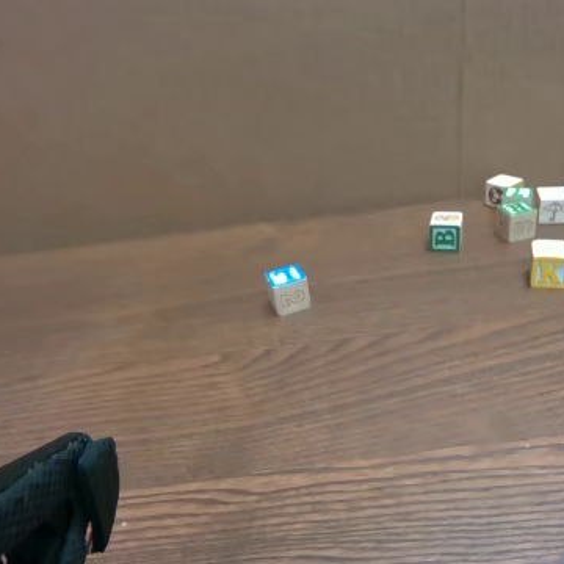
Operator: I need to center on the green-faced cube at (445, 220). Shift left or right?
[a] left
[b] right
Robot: b
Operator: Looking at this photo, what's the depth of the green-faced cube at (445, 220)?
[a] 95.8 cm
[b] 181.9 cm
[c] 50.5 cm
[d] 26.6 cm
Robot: c
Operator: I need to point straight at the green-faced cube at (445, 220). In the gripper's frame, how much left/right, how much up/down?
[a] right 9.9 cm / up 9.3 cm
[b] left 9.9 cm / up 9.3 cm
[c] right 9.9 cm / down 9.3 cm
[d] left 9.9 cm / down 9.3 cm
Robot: c
